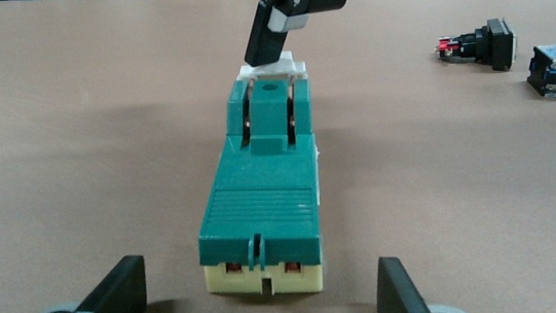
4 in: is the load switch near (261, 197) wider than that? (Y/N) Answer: N
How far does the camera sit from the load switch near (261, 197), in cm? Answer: 15.6 cm
